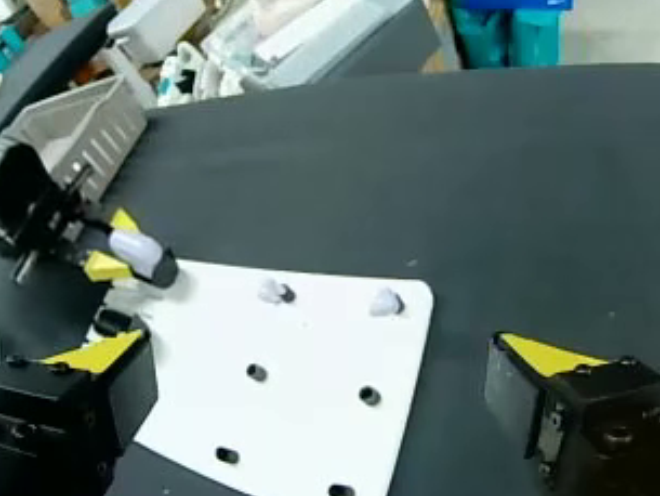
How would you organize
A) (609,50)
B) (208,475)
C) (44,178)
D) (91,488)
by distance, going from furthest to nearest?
1. (609,50)
2. (44,178)
3. (208,475)
4. (91,488)

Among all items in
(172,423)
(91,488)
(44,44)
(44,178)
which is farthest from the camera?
(44,44)

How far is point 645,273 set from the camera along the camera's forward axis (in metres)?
0.23

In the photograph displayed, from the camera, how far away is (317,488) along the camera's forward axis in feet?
0.79

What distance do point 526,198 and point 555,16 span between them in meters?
1.04

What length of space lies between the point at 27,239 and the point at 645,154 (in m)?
0.51

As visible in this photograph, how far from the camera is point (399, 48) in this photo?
2.462 ft

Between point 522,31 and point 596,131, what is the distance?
3.242ft

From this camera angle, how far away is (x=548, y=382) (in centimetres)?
8.2

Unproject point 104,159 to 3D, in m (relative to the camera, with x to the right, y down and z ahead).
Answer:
(-0.287, -0.105, 0.523)

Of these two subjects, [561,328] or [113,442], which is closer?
[113,442]

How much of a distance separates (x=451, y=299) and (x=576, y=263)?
0.275 ft

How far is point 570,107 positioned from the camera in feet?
1.05

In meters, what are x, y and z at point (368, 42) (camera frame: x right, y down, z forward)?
(0.067, -0.344, 0.710)

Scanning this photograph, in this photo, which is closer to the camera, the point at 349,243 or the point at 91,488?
the point at 91,488

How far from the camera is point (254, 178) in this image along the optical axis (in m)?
0.42

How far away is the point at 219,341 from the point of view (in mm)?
325

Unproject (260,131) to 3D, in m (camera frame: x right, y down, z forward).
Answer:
(-0.072, -0.121, 0.460)

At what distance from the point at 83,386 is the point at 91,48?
1.62 metres

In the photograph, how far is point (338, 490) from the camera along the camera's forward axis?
0.23 metres

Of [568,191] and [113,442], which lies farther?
[568,191]

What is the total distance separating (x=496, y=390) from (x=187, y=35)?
1910 millimetres

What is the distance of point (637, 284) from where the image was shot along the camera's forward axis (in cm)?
23.2
